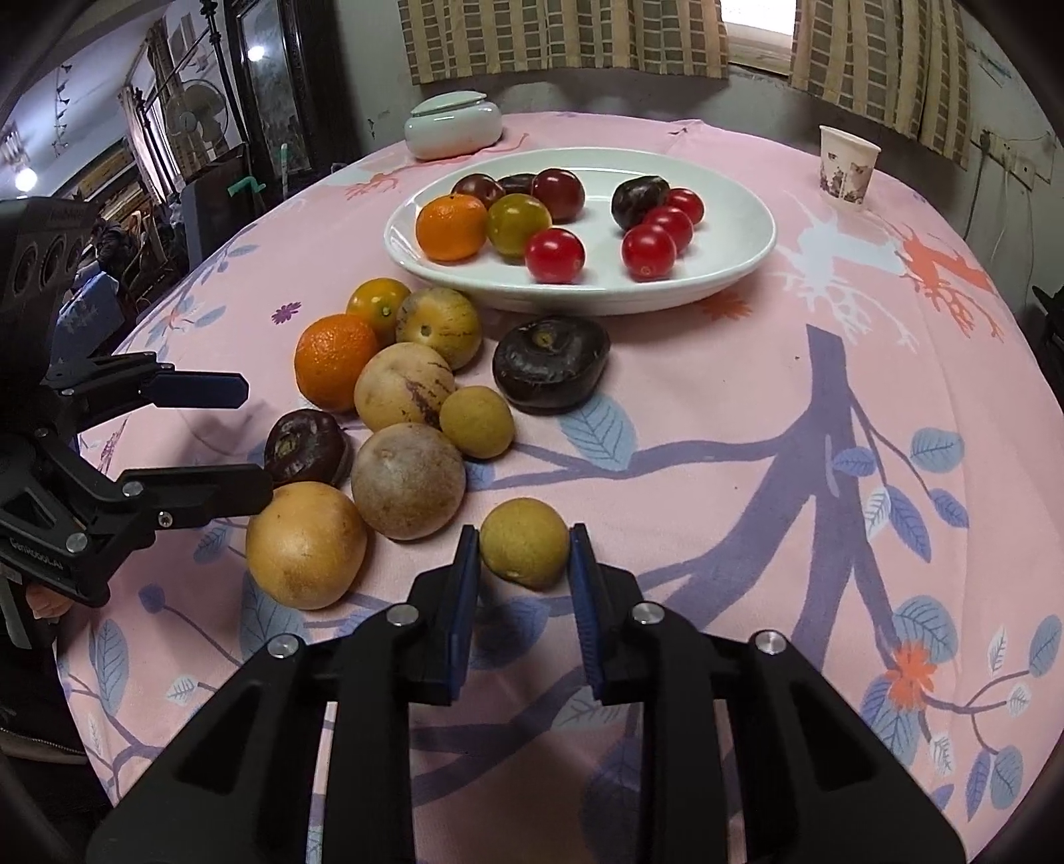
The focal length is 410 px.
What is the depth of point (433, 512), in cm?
12.7
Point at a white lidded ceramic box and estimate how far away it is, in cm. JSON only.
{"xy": [454, 125], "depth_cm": 41.4}
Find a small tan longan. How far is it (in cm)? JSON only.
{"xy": [524, 542], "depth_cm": 10.7}
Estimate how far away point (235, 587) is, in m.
0.13
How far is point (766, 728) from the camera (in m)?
0.05
